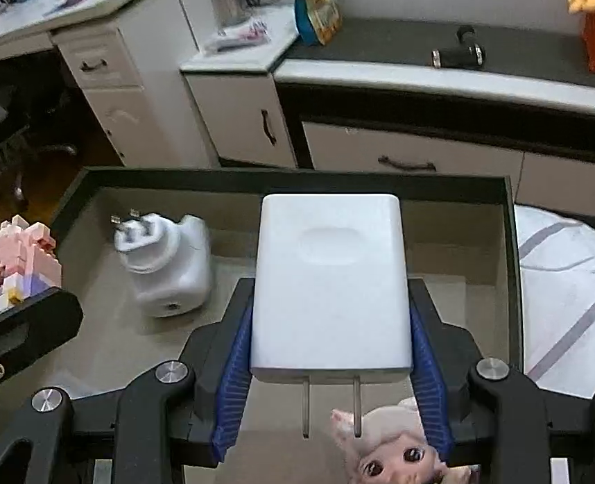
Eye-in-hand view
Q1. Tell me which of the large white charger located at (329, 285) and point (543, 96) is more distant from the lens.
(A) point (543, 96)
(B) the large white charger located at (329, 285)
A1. A

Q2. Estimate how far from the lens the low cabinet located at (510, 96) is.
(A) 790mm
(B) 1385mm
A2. A

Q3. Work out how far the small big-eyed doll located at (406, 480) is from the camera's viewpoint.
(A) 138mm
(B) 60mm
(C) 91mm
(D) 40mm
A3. A

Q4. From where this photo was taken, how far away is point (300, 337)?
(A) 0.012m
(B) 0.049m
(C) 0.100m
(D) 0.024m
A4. C

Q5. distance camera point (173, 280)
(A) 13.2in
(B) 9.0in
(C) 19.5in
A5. B

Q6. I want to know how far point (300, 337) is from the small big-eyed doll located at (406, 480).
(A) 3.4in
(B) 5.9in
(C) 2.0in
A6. A

